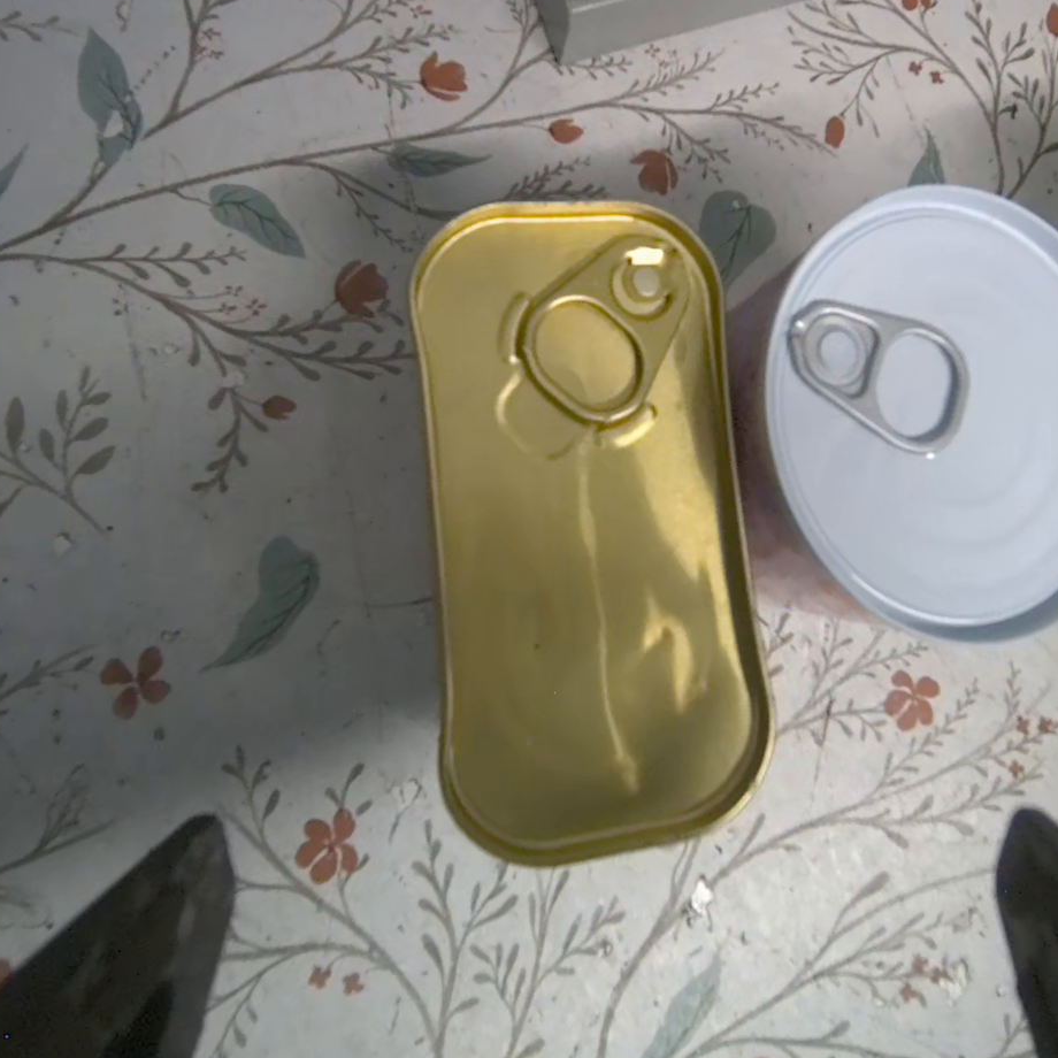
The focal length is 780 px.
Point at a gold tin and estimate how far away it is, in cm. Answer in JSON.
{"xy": [605, 694], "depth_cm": 12.8}
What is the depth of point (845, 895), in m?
0.179
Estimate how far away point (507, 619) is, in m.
0.126
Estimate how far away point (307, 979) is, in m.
0.154
